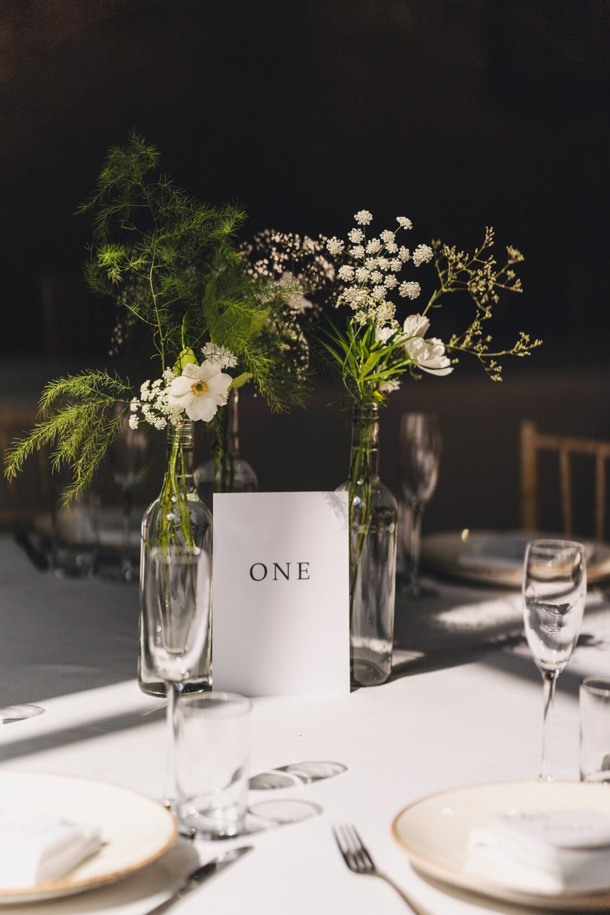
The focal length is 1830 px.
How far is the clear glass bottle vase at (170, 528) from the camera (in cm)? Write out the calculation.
Edge pixels: (186, 418), (183, 692)
Actual size ≈ 27.8 cm
Size in the image = √((186 − 183)² + (692 − 418)²) = 274 px
Depth = focal length × actual size / size in the image = 1830 × 27.8 / 274 = 185.7 cm
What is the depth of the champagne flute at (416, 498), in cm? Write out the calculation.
Edge pixels: (420, 412), (420, 596)
Actual size ≈ 23.9 cm
Size in the image = 596 − 412 = 184 px
Depth = focal length × actual size / size in the image = 1830 × 23.9 / 184 = 237.7 cm
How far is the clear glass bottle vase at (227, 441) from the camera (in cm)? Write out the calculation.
Edge pixels: (232, 390), (254, 492)
Actual size ≈ 12.2 cm
Size in the image = √((254 − 232)² + (492 − 390)²) = 104 px
Depth = focal length × actual size / size in the image = 1830 × 12.2 / 104 = 214.7 cm
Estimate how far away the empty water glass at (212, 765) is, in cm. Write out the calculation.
Edge pixels: (212, 692), (212, 837)
Actual size ≈ 12.2 cm
Size in the image = 837 − 692 = 145 px
Depth = focal length × actual size / size in the image = 1830 × 12.2 / 145 = 154.0 cm
